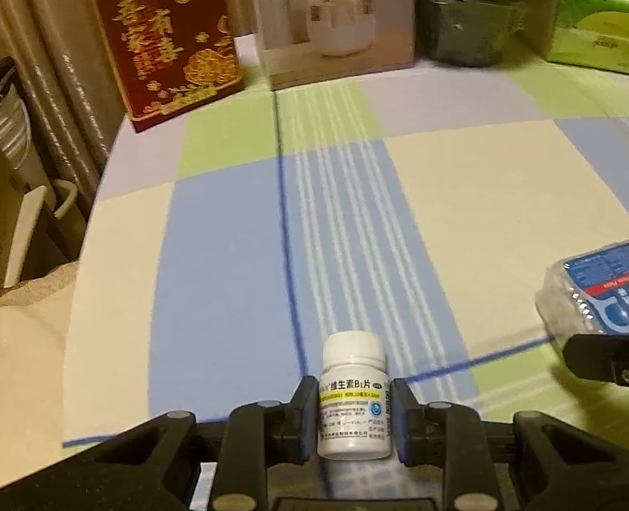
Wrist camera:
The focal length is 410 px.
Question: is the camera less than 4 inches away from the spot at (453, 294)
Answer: no

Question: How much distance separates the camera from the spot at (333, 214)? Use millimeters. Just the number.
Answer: 236

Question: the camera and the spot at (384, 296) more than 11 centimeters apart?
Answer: yes

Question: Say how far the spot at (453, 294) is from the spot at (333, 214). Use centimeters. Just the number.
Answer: 8.3

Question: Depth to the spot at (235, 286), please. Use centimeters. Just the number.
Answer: 21.0

